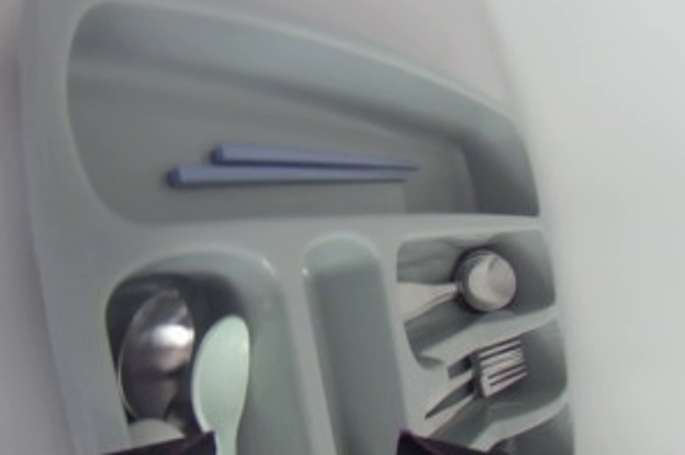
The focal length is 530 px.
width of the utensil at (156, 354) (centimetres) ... 2.1
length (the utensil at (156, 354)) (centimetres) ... 3.8
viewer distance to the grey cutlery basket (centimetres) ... 17.4
